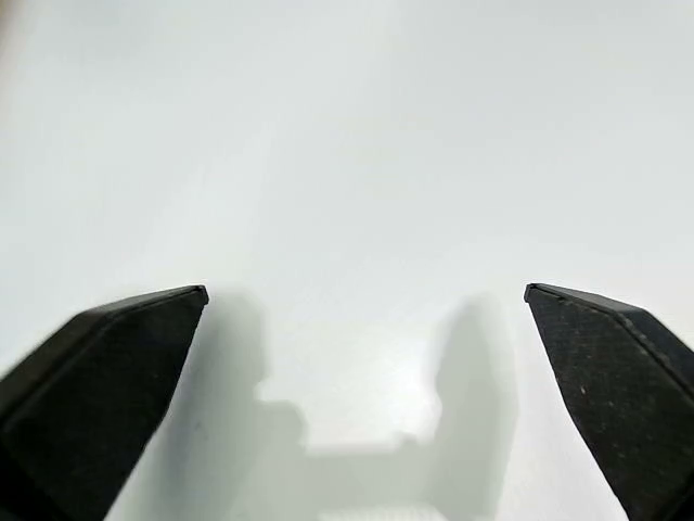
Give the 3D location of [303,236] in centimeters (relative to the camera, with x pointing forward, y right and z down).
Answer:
(12.5, -2.1, -1.5)

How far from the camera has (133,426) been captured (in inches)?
2.73

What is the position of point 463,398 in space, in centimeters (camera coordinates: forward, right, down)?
(11.1, 3.5, 4.1)

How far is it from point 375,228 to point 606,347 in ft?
0.27

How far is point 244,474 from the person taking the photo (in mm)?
97

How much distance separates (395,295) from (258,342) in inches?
1.99

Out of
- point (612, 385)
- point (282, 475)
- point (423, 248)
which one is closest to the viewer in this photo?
point (612, 385)

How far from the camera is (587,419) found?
0.07 meters

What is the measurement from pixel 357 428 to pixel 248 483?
3.5 centimetres

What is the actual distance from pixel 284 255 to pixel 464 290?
69 mm

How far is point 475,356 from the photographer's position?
116mm

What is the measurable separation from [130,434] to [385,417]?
69 millimetres

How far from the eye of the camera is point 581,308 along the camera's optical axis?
2.91 inches

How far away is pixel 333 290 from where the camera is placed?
11.9 cm

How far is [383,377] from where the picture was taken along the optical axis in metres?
0.11

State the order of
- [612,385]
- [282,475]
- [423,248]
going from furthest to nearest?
1. [423,248]
2. [282,475]
3. [612,385]

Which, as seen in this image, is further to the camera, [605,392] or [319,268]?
[319,268]

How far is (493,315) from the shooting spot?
12.2 cm

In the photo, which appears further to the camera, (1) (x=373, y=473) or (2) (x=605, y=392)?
(1) (x=373, y=473)

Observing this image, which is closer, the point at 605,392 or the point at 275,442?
the point at 605,392

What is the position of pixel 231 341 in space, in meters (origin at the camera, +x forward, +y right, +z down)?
(0.110, -0.043, 0.022)

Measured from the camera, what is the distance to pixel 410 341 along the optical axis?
0.381 feet
